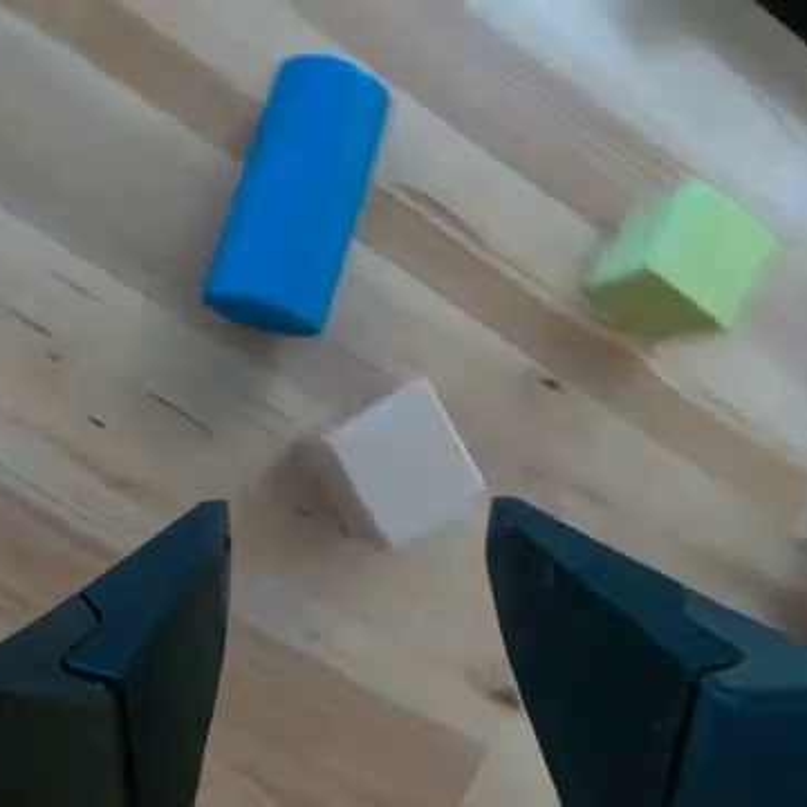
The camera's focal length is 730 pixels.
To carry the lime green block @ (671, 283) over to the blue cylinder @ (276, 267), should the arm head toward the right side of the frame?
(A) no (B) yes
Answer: (A) no
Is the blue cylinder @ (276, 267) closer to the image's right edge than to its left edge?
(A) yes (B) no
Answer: (B) no
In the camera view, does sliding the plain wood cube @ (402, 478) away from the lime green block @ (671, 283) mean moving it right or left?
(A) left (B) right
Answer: (A) left
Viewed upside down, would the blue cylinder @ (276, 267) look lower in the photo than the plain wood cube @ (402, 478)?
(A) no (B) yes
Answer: (B) yes
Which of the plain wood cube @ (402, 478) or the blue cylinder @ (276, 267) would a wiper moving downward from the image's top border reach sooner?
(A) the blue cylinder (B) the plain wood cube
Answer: (A) the blue cylinder
